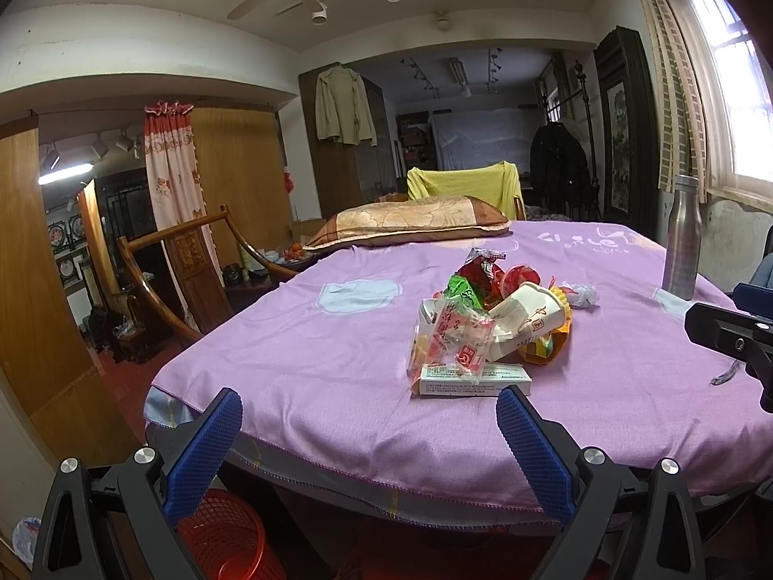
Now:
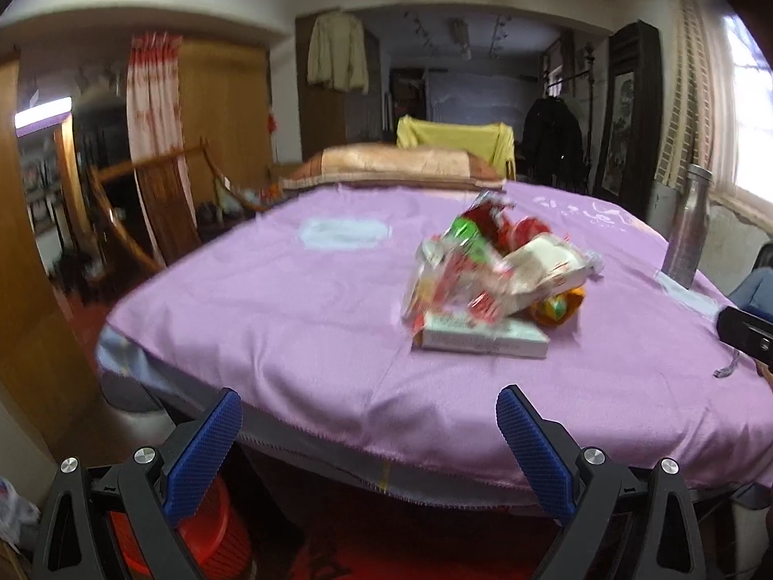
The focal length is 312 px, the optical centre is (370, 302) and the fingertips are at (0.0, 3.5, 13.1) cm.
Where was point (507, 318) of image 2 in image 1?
[493, 363]
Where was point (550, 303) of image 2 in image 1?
[541, 343]
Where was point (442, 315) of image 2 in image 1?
[435, 367]
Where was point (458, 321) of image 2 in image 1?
[448, 371]
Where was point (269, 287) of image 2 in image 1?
[294, 351]
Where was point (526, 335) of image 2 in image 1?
[511, 377]
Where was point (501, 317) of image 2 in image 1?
[486, 363]
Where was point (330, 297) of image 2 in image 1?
[347, 358]
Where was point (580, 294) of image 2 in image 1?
[564, 332]
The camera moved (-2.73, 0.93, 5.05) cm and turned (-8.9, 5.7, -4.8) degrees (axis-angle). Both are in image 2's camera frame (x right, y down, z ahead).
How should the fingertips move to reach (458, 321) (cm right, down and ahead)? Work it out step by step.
In image 1: (448, 371)
Lens distortion: small
With the camera's turn undone = (448, 371) rotated by (8.9, -5.7, 4.8) degrees = (411, 325)
Shift in x = 411 - 458 = -47 px
Pixels from centre = 411 - 370 = 41 px
Depth = (focal length × move right - pixels from centre × move ahead) / shift = (312 × (-2.73) - 41 × 5.05) / (-47) = (-851.76 - 207.05) / (-47) = -1058.81 / (-47) = 22.5 cm
Right of the camera ≈ 6.6 cm
Down from the camera ≈ 1.4 cm
Offset = (right, down, depth) - fingertips = (6.6, 1.4, 22.5) - (0.0, 3.5, 13.1) = (6.6, -2.1, 9.4) cm
Between the fingers? no
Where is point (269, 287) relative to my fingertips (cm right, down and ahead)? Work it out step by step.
In image 1: (294, 351)
Lens distortion: too large to triangulate
Depth by eye ≈ 33.5 cm
Right of the camera ≈ -11.1 cm
Down from the camera ≈ -1.6 cm
Offset = (right, down, depth) - fingertips = (-11.1, -1.6, 33.5) - (0.0, 3.5, 13.1) = (-11.1, -5.1, 20.4) cm
Between the fingers? no
